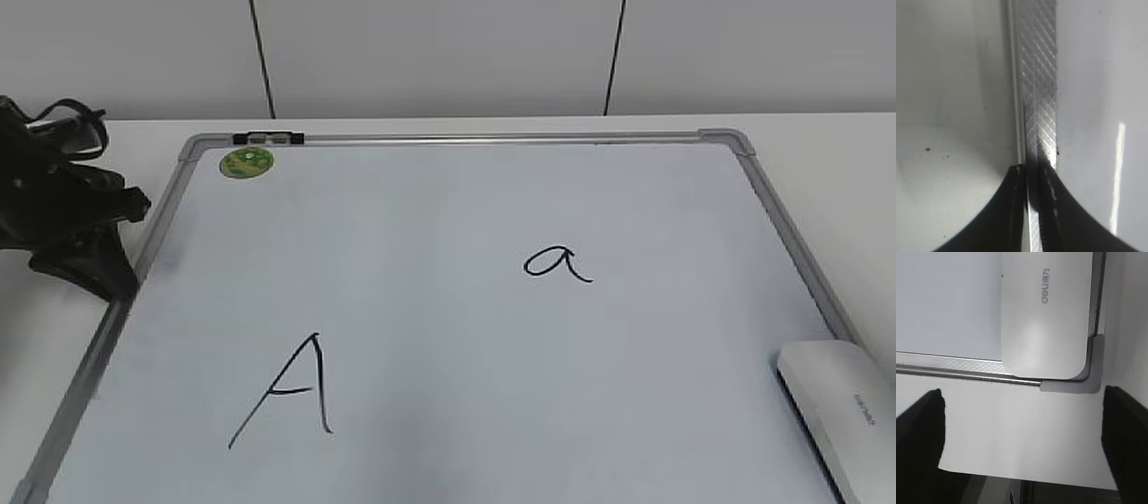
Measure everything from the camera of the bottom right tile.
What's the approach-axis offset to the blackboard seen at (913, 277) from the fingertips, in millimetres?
155 millimetres forward.
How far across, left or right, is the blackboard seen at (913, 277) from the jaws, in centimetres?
Looks like 8.7 centimetres to the left.
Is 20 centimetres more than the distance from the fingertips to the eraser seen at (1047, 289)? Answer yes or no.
yes
